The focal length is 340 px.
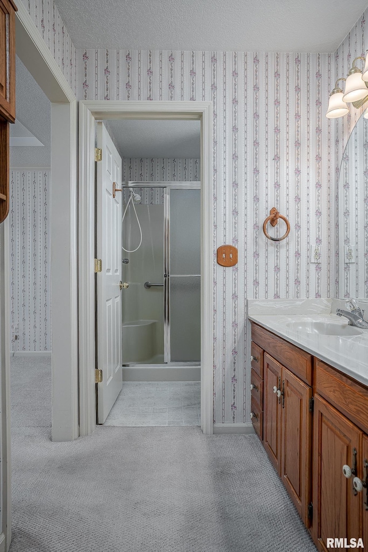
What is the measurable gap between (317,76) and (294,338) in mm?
1915

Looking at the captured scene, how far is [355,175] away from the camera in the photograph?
6.75ft

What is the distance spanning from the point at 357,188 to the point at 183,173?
258 cm

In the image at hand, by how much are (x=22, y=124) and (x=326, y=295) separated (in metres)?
3.41

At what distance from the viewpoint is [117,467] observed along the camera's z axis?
188 cm

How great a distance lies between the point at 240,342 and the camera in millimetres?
2322

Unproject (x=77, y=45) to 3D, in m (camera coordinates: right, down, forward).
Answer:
(-0.70, -1.52, 2.22)

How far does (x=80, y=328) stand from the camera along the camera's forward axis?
2.27 metres

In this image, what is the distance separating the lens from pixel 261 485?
1.72 m

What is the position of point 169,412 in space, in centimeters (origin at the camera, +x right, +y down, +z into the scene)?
(-12, 109, 268)

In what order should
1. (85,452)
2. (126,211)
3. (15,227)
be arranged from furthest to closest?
(15,227) → (126,211) → (85,452)

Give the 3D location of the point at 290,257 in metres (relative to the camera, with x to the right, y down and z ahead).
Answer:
(0.73, -0.13, 2.33)

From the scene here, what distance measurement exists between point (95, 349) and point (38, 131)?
8.49 ft

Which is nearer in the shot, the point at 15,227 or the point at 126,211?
the point at 126,211

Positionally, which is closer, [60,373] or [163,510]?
[163,510]

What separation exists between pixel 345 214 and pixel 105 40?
1913 millimetres

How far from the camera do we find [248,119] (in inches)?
90.7

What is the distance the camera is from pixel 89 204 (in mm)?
2291

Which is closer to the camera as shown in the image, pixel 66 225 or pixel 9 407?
pixel 9 407

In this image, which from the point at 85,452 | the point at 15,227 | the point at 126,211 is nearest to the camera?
the point at 85,452

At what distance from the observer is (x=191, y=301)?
12.3 ft

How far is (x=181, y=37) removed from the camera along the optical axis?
2.14 meters

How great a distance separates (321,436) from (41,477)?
1.47m
